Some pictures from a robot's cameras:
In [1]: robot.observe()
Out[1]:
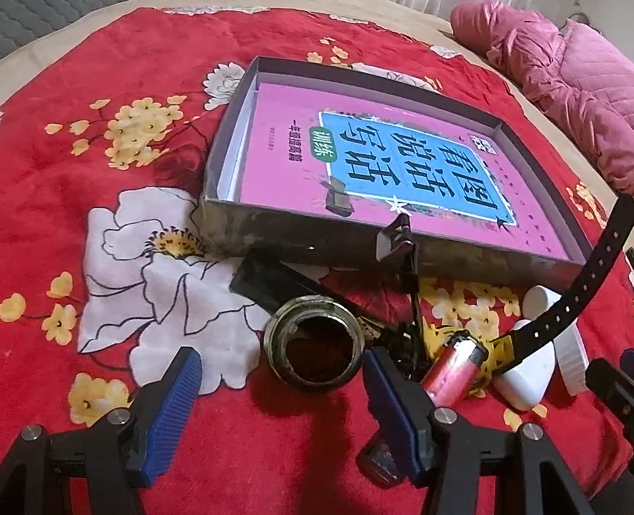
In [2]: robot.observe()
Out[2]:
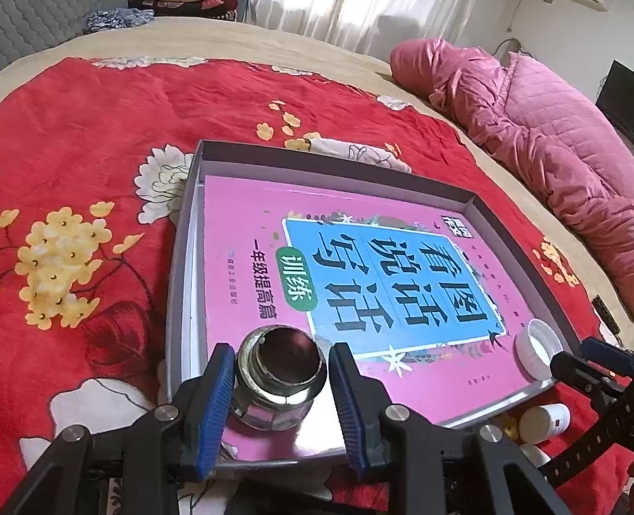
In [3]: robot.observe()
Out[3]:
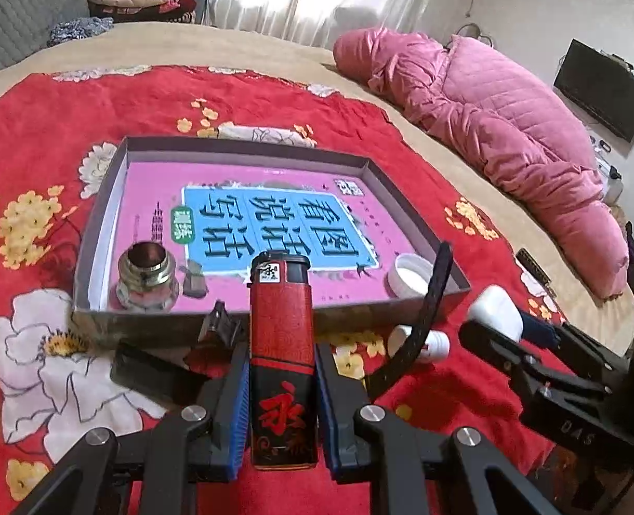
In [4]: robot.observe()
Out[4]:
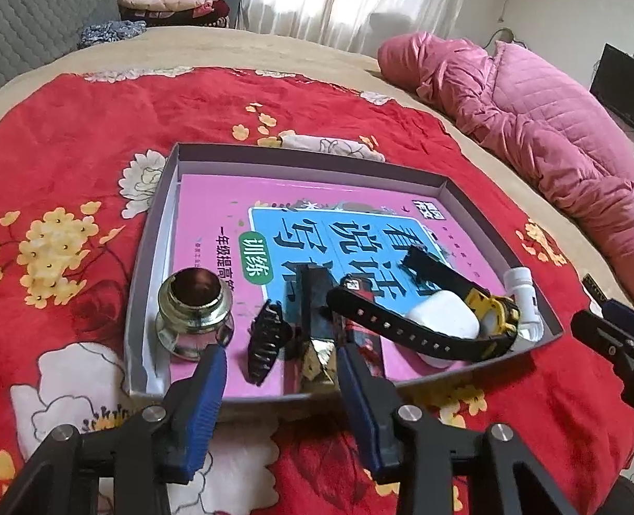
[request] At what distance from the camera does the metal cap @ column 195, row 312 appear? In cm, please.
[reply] 13.2
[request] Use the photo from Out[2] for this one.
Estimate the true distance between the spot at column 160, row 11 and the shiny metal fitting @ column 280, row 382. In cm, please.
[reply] 181.1
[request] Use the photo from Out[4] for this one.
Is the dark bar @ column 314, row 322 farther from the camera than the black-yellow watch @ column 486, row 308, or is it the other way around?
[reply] black-yellow watch
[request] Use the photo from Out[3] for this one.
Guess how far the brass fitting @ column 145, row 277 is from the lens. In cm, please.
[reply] 16.6
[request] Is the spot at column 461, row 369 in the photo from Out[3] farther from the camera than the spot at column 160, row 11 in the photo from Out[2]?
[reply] Nope
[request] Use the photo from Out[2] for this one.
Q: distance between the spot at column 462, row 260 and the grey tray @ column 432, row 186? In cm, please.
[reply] 8.8
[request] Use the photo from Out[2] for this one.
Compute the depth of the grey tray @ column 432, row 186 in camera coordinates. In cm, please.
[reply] 31.7
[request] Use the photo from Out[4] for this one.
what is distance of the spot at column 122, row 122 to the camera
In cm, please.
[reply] 30.6
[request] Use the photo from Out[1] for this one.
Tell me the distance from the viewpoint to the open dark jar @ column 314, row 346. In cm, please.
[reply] 13.9
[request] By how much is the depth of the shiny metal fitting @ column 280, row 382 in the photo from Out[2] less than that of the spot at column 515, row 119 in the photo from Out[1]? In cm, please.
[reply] 32.8
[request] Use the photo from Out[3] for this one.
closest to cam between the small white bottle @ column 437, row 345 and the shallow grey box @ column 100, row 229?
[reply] shallow grey box
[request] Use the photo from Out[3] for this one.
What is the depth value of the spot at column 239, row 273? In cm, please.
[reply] 22.9
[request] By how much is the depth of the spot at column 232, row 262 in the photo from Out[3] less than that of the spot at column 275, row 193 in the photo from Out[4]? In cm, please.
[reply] 4.1
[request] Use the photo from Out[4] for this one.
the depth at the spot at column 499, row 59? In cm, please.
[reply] 80.1
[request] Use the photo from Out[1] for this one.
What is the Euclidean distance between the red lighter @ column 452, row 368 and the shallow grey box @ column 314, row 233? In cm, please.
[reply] 9.2
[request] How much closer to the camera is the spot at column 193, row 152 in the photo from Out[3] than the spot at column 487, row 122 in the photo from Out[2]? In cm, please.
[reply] 41.4
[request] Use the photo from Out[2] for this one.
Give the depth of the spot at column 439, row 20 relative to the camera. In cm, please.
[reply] 223.1
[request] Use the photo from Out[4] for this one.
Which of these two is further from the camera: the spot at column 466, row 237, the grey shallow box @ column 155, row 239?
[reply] spot at column 466, row 237
